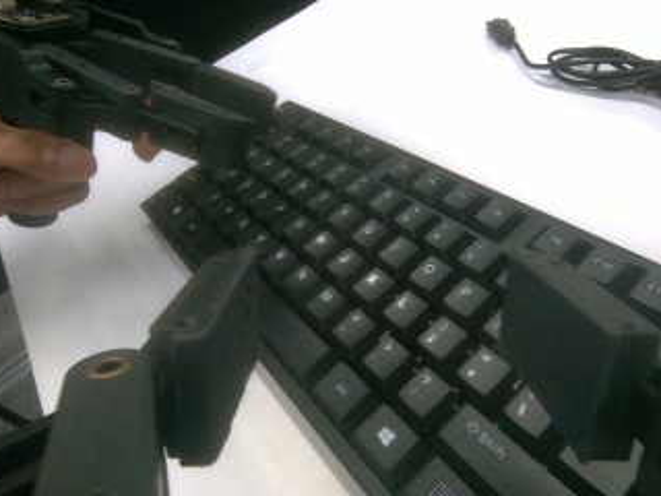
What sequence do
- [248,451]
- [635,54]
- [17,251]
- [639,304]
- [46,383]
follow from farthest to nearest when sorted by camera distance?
[17,251], [635,54], [46,383], [248,451], [639,304]

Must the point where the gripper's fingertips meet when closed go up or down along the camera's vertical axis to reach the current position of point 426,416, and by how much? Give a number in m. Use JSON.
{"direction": "down", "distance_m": 0.048}

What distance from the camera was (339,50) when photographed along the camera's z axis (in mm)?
405

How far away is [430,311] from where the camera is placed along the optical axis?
171mm

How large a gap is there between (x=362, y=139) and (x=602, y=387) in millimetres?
211

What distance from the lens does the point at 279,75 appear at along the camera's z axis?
40.5 cm

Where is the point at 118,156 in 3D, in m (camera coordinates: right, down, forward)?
(-0.181, -0.079, 0.386)

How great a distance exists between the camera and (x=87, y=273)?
0.941 ft

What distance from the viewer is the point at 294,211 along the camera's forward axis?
23.5 centimetres

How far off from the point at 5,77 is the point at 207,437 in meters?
0.166

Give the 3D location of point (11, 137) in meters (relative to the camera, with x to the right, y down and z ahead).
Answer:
(-0.145, -0.050, 0.206)

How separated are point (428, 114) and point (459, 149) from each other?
1.83 inches

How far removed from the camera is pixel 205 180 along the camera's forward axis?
11.18 inches

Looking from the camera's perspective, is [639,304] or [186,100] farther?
[186,100]

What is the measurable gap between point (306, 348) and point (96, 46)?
170 millimetres

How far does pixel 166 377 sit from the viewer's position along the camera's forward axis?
0.069 meters

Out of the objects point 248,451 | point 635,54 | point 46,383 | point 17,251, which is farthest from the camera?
point 17,251

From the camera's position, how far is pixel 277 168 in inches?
10.51

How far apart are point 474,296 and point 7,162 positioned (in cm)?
21.6

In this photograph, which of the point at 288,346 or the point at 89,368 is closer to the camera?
the point at 89,368

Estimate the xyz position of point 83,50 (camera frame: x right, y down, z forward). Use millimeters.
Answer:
(-113, -90, 206)

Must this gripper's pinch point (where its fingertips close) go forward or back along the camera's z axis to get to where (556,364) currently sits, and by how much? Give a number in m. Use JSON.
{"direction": "back", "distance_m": 0.032}

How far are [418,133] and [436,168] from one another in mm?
69

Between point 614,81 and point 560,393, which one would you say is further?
point 614,81

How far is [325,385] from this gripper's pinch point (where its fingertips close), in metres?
0.069

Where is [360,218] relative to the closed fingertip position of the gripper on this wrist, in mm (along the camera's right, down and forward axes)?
(3, -21, 105)

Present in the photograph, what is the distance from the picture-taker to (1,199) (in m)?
0.231
